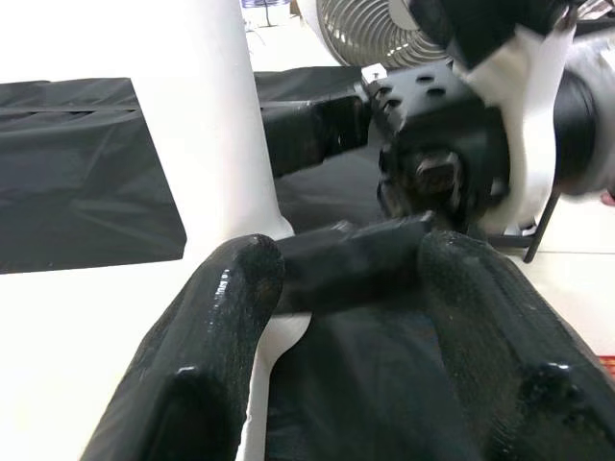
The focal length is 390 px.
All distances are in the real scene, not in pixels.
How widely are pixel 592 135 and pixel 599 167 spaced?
0.01 metres

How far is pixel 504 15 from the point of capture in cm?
8.9

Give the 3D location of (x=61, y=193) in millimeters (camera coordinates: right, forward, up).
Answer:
(-195, 295, 26)

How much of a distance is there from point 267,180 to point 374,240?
5.5 centimetres

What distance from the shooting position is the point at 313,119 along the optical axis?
0.16m

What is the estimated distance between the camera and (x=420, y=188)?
12.5 centimetres

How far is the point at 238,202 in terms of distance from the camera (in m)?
0.13

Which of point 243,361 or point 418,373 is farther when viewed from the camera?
point 418,373

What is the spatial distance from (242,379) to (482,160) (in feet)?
0.32

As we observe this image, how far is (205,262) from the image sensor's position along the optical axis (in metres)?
0.08

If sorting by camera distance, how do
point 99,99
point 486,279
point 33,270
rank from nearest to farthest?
point 486,279, point 33,270, point 99,99

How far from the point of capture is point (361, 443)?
141 millimetres

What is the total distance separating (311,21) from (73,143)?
1.114 feet

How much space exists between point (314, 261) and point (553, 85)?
0.271 feet

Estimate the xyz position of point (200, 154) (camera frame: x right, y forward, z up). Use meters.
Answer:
(-0.036, 0.122, 0.023)

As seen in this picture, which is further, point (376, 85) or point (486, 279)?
point (376, 85)

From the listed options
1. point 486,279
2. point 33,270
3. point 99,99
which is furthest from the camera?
point 99,99

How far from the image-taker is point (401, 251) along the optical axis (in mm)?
103

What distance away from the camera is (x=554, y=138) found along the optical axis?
0.12 metres

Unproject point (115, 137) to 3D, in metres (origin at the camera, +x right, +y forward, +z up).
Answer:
(-0.195, 0.378, 0.088)

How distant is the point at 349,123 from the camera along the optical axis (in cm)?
16.6

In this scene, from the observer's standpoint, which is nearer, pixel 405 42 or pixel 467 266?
pixel 467 266
